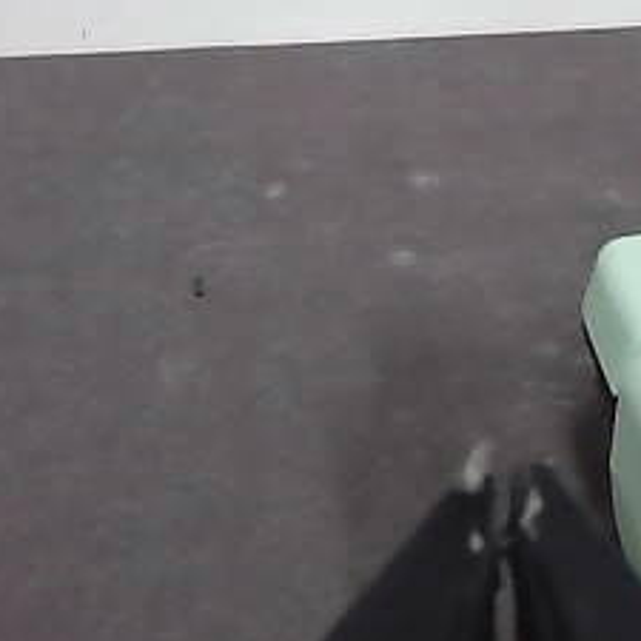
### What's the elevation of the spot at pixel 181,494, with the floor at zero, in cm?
0.0 cm.

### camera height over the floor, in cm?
22.9 cm.

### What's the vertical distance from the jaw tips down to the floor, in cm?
15.0 cm.

